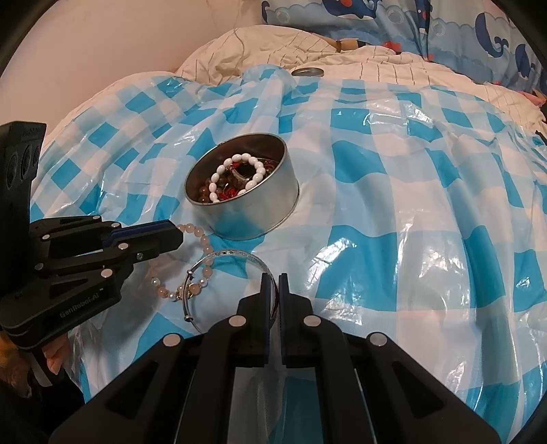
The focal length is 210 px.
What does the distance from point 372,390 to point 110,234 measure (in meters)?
0.171

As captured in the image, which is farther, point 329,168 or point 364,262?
point 329,168

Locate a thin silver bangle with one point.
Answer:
(239,254)

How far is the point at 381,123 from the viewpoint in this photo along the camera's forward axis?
0.768 feet

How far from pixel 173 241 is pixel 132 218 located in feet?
0.500

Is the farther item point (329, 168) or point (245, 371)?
point (329, 168)

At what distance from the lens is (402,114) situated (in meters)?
0.235

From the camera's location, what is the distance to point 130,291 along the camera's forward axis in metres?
0.138

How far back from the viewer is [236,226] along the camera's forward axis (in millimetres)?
166

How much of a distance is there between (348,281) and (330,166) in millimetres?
117

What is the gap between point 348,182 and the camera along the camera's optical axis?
0.578 feet

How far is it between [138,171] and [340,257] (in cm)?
28.7

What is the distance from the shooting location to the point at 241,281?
14.7cm

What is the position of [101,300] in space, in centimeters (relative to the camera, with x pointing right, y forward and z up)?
(-9.3, 7.9, -3.8)

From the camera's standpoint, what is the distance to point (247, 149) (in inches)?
8.05

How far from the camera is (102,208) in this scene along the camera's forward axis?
0.825 ft

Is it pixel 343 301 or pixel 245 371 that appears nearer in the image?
pixel 245 371

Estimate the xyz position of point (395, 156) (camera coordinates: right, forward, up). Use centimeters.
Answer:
(12.6, 18.5, 7.6)
